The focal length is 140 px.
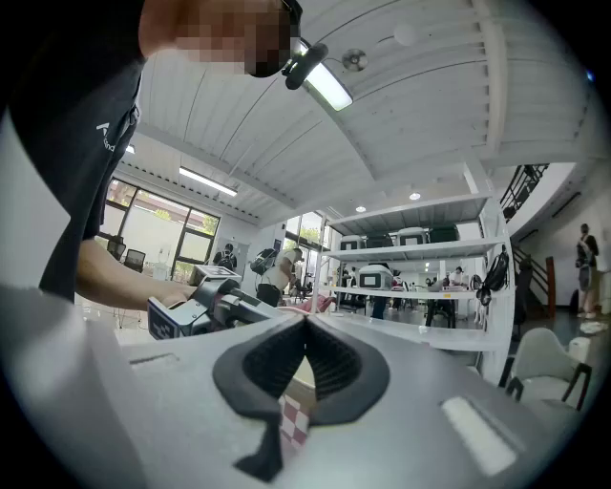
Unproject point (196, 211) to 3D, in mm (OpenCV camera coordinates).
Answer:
(-3569, -1043, 3951)

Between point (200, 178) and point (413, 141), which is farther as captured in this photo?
point (200, 178)

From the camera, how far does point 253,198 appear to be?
378.7cm

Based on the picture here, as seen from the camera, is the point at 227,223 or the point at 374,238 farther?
the point at 227,223

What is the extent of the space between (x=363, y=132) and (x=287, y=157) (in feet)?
4.254

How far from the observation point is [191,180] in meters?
3.138

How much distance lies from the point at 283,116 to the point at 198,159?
1.839 metres

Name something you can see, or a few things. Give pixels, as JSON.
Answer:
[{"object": "strip light", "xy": [328, 86]}]

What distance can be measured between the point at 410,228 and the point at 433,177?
1245 mm

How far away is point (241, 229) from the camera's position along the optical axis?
4721 mm

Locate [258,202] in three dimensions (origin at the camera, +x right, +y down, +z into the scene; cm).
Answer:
(-141.7, -119.7, 403.0)

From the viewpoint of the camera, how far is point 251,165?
2.569 meters

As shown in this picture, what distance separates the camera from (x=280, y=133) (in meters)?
1.837

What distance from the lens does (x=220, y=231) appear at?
4.267m

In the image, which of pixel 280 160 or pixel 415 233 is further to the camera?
pixel 280 160

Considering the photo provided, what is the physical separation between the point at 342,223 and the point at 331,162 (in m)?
1.156

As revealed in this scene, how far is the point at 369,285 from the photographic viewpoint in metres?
1.452

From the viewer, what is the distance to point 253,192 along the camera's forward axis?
349.4cm
